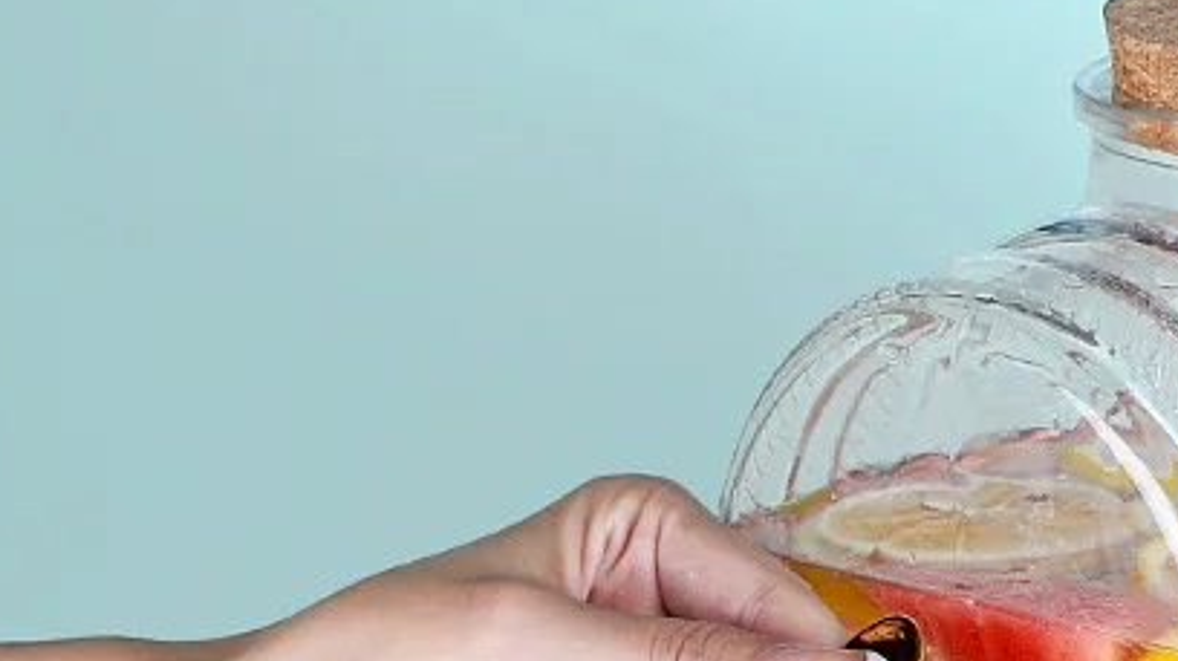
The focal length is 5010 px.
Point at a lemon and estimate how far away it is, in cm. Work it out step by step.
Location: (971, 523)
Edges: (801, 529), (1144, 518)
Apparent size = sqrt((1144 - 801)^2 + (529 - 518)^2) = 343 px
Real size ≈ 5.8 cm
Depth = focal length * real size / apparent size = 5010 * 5.8 / 343 = 84.7 cm
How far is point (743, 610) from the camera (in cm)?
86.9
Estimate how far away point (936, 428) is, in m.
0.859
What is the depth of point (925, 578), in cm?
85.2
